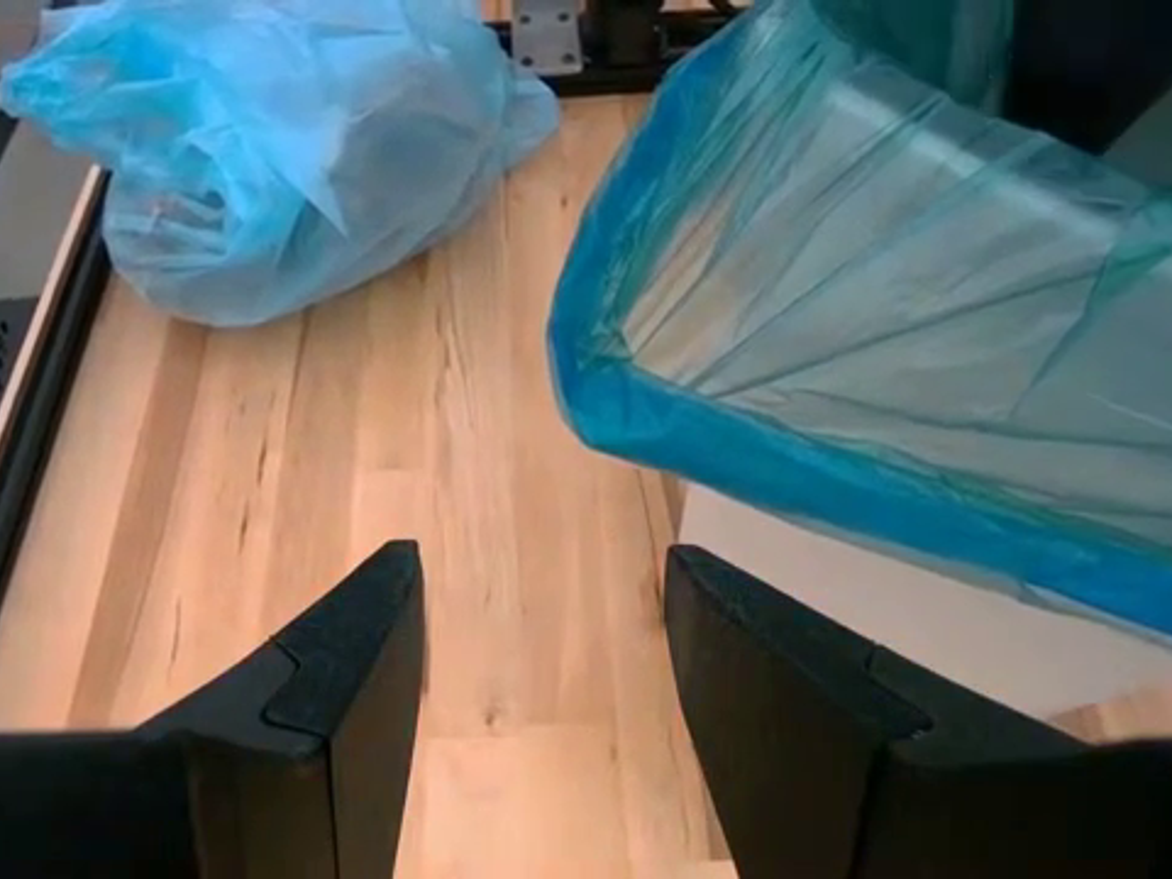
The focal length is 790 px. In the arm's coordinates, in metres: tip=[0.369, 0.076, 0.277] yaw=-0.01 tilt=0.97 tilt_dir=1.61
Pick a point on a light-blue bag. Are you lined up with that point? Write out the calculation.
Light-blue bag: pixel (303, 125)
Spot straight below the gripper: (562, 869)
Offset right in the image: about -0.119 m
Offset up in the image: about 0.339 m
Image right, in the arm's axes = (cos(yaw), sin(yaw)) = (cos(-0.01), sin(-0.01)) = (1.000, -0.010)
Image up, in the arm's axes = (-sin(yaw), cos(yaw)) = (0.010, 1.000)
Move = offset right * image right + offset up * image up = -0.119 * (1.000, -0.010) + 0.339 * (0.010, 1.000) = (-0.116, 0.340) m
New position = tip + move = (0.369, 0.076) + (-0.116, 0.340) = (0.253, 0.416) m
Distance to move = sqrt((-0.116)^2 + 0.340^2) = 0.359 m
Lined up (within 0.02 m)? 0.359 >= 0.02, so no
